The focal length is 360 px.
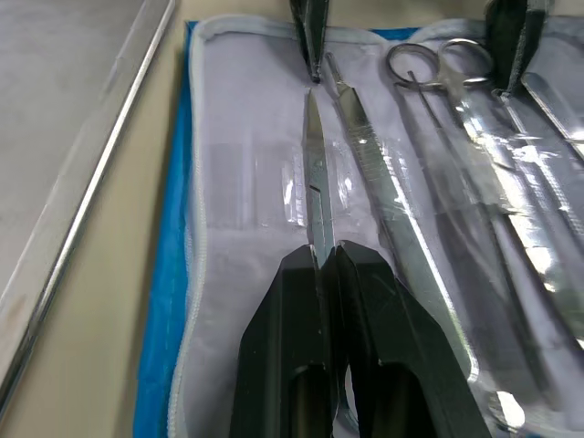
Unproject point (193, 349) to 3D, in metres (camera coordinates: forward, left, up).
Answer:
(0.093, 0.026, -0.034)

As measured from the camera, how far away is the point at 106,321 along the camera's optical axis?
10.4 cm

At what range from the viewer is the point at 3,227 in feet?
0.392

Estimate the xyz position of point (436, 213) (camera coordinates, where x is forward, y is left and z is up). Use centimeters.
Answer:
(11.0, -4.5, 0.2)

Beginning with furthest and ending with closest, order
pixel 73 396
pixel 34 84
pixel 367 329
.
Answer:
pixel 34 84, pixel 73 396, pixel 367 329

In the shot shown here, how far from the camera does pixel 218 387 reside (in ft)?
0.287

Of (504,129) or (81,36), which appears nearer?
(504,129)

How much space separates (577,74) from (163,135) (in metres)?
0.167

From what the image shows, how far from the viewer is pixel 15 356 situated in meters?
0.099

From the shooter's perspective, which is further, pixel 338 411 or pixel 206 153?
pixel 206 153

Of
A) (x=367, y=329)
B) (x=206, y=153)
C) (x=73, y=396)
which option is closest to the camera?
(x=367, y=329)

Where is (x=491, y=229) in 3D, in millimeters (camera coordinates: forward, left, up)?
(108, -60, -3)

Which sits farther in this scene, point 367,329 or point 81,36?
point 81,36

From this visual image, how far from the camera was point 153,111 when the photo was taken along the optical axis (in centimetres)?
14.0

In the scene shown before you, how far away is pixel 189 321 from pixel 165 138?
0.236 ft

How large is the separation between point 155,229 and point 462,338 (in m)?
0.096

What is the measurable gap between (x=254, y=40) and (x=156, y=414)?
5.48 inches

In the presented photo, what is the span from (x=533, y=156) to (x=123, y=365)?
0.482ft

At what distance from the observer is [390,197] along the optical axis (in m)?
0.113

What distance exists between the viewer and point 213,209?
113mm

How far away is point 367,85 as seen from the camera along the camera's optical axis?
138mm

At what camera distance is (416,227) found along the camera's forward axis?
108 mm

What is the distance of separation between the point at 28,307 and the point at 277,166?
8.6cm
